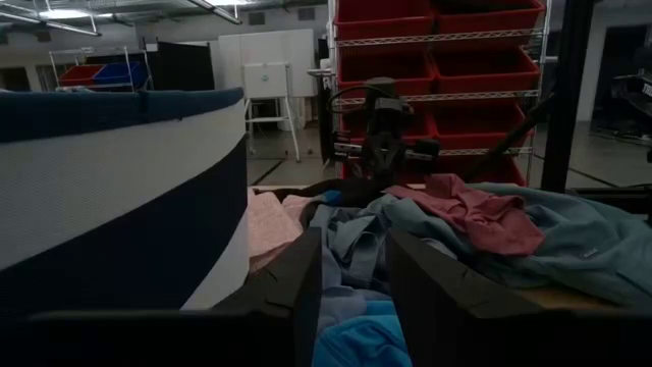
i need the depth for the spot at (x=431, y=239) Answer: Around 42.5 cm
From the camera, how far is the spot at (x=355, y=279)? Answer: Around 40.4 cm
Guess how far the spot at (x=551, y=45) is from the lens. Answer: Around 208.3 cm
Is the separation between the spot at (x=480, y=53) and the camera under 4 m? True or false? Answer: True
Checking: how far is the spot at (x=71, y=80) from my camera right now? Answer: Around 449.4 cm
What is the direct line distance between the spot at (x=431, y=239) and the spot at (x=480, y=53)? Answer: Around 214.4 cm
